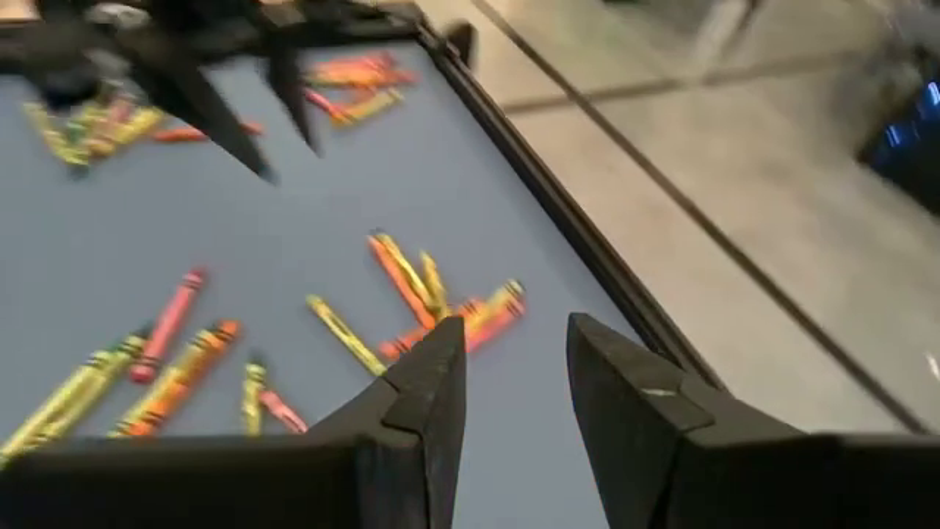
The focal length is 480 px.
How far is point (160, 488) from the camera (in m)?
0.036
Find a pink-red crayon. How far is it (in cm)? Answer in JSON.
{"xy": [144, 366], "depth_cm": 29.4}
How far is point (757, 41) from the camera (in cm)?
296.6
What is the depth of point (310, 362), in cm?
31.7
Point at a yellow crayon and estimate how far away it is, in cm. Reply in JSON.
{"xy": [317, 306], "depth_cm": 33.7}
